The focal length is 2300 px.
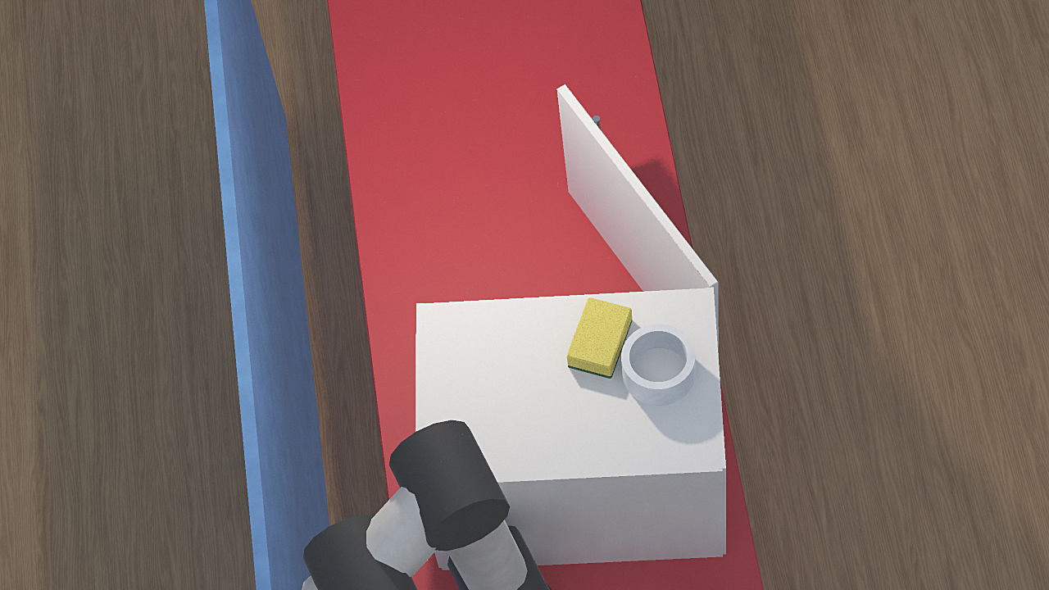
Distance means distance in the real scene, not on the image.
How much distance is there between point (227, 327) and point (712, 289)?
1404 millimetres

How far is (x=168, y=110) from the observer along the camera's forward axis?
177.53 inches

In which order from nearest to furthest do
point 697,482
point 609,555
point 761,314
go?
1. point 697,482
2. point 609,555
3. point 761,314

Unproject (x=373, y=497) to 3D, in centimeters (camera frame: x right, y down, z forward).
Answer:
(-26.7, 35.9, 406.4)

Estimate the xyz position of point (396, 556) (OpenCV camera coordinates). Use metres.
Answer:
(-0.152, 0.310, 2.717)

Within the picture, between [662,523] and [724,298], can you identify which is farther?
[724,298]

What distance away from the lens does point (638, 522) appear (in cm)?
311.2

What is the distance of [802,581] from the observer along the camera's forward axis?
392.5 cm

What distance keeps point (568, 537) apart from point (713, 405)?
0.297 meters

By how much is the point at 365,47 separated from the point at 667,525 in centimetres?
102.2

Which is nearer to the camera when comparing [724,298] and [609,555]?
[609,555]

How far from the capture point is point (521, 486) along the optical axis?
300.4 centimetres

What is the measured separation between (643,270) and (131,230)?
1367mm

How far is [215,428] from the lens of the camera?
4156mm

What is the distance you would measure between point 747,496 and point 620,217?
854mm

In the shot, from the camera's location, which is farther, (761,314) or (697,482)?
(761,314)

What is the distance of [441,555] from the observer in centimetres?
319.7

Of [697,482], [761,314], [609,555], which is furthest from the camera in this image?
[761,314]

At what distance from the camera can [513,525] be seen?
3114mm

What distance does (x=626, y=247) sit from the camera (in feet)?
11.137

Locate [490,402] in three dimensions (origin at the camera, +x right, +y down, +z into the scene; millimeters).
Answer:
(-45, 143, 3050)

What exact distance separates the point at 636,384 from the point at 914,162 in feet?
4.893

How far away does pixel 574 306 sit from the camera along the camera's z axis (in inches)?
122.52
